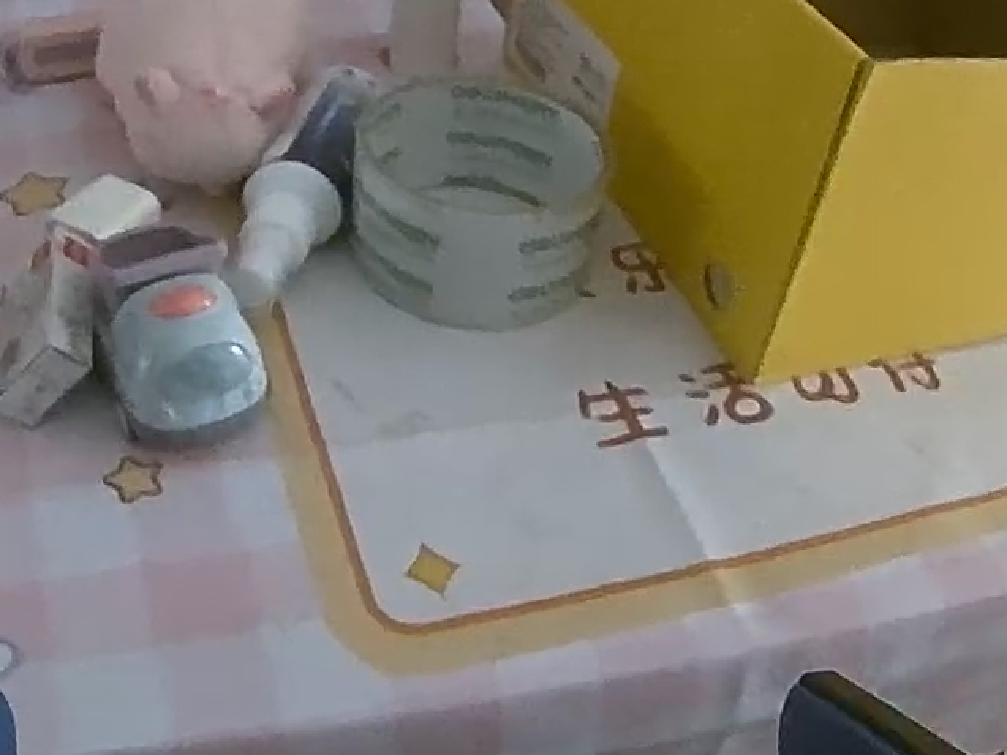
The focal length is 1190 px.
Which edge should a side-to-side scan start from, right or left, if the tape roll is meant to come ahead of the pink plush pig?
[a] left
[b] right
[b]

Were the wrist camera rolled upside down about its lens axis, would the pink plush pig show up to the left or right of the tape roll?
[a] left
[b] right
[b]

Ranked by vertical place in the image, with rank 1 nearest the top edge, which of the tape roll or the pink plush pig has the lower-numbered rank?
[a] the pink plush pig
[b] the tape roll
[a]

